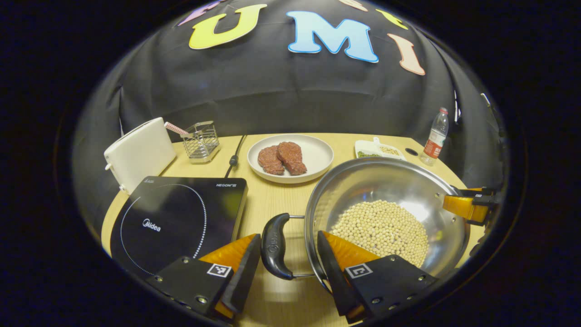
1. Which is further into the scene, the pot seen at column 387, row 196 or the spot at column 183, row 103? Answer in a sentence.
Depth comparison of the pot seen at column 387, row 196 and the spot at column 183, row 103: the farther is the spot at column 183, row 103.
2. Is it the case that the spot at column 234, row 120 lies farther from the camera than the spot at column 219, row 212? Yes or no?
Yes.
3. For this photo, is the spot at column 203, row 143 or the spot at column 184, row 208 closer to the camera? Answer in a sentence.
Comparing the spot at column 203, row 143 and the spot at column 184, row 208, the smaller distance from the camera belongs to the spot at column 184, row 208.
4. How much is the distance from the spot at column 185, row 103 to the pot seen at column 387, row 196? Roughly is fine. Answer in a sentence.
The segment joining the spot at column 185, row 103 and the pot seen at column 387, row 196 has a length of 76 centimetres.
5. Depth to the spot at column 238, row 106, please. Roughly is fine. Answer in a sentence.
The camera's distance to the spot at column 238, row 106 comes out to 49 centimetres.
